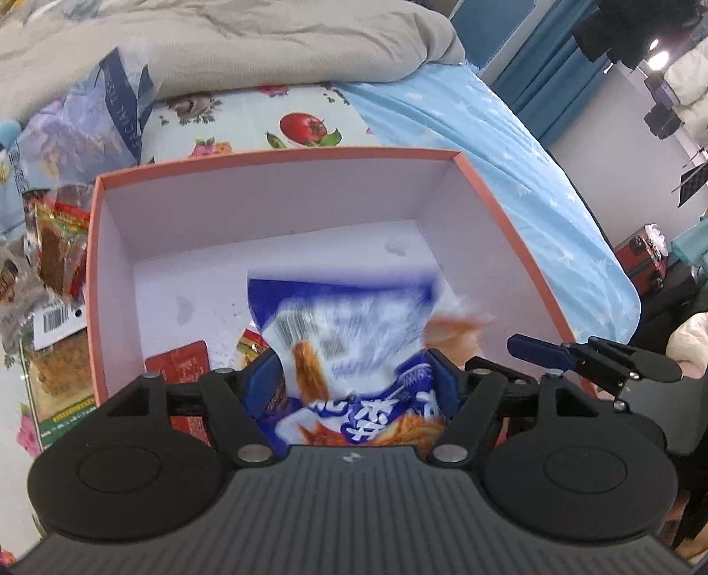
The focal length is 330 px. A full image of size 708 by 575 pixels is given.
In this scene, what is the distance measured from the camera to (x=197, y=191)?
0.760ft

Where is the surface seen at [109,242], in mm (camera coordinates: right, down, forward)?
(-176, -26, 191)

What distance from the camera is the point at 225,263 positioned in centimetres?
30.0

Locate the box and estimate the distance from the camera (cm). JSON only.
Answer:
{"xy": [283, 156], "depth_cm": 24.2}

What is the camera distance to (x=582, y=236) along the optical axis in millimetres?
540

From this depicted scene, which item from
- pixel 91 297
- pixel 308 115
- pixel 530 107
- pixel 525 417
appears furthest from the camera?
pixel 530 107

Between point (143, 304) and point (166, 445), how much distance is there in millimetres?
246

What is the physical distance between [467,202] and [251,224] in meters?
0.21

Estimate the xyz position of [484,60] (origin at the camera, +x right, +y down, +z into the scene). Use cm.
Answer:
(64.1, -106.0, 127.0)

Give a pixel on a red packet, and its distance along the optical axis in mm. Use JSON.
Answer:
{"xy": [177, 363], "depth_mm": 235}

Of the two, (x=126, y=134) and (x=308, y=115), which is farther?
(x=308, y=115)

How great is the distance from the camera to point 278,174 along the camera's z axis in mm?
254

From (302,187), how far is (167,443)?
0.25 metres

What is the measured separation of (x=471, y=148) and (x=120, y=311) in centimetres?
55.7

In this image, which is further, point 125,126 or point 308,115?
point 308,115

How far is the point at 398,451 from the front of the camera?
0.200 feet

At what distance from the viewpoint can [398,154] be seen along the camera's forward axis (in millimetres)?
290

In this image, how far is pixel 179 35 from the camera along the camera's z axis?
0.36m

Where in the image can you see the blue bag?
(345, 319)

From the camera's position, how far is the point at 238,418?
71mm
